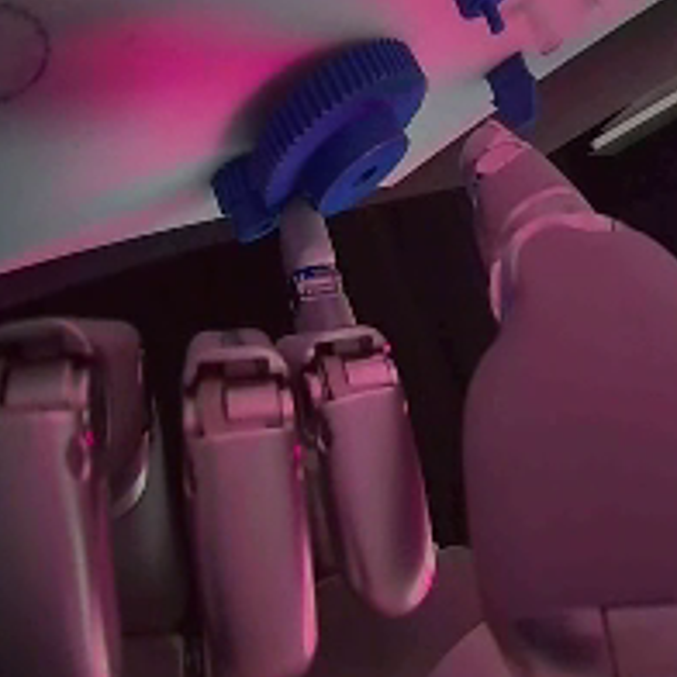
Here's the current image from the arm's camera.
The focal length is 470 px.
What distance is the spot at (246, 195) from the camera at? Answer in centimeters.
15.8 cm
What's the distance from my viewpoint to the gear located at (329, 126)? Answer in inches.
5.2 in
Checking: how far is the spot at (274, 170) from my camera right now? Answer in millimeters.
139 mm
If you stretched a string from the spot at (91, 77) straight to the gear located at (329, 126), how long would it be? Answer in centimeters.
6.8 cm
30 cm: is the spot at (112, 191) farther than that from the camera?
nope
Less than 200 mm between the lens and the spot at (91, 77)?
yep
